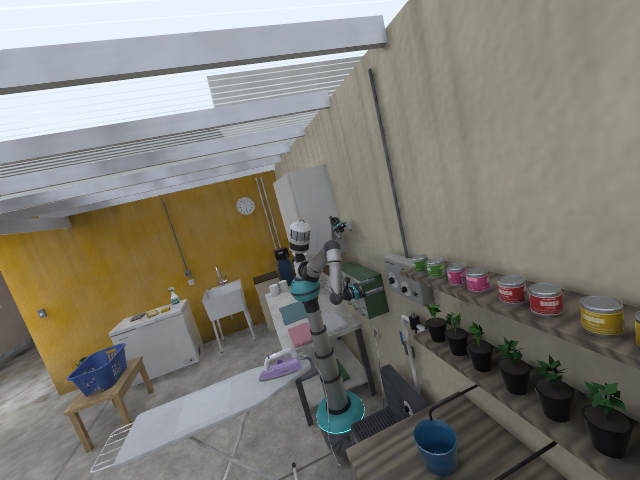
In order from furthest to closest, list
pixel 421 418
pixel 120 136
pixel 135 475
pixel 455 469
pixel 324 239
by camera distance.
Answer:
pixel 135 475 > pixel 324 239 > pixel 120 136 > pixel 421 418 > pixel 455 469

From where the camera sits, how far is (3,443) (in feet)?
10.691

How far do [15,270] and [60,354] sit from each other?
1.325m

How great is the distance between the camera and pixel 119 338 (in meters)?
3.609

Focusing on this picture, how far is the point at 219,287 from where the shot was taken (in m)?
4.411

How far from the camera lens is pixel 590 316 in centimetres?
53.7

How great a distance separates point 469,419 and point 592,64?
1.267m

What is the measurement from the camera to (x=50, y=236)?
3.818 m

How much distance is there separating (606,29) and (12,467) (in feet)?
16.885

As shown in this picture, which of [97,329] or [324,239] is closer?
[324,239]

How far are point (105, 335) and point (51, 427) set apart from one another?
1156mm

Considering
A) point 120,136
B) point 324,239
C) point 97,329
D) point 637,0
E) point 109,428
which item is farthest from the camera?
point 97,329

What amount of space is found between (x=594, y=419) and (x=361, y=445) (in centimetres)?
85.0

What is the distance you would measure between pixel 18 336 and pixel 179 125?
30.223 ft

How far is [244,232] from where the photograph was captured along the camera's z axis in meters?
4.550

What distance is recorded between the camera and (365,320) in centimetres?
232.6

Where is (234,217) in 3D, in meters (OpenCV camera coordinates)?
(-1.392, -0.366, 4.481)

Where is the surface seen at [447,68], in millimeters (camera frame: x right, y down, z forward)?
(402, -541, 869)

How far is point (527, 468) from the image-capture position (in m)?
0.937

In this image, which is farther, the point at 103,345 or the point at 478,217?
the point at 103,345

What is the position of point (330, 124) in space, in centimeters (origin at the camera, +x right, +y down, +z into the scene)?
(7.1, -77.7, 185.2)

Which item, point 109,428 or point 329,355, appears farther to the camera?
point 109,428

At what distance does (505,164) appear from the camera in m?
0.779
